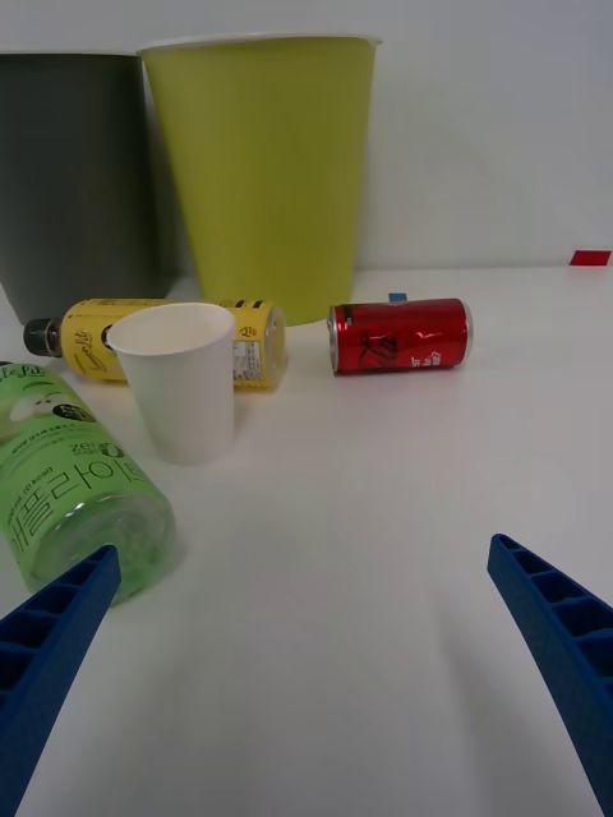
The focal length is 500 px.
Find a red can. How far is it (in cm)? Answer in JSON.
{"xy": [399, 337], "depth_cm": 37.1}
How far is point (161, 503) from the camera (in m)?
0.22
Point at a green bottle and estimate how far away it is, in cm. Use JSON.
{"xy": [70, 479], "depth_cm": 20.2}
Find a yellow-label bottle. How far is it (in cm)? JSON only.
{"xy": [96, 337], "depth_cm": 36.8}
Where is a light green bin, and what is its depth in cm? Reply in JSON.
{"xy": [262, 171], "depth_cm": 40.4}
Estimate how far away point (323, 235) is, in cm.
45.1
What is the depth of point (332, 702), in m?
0.19
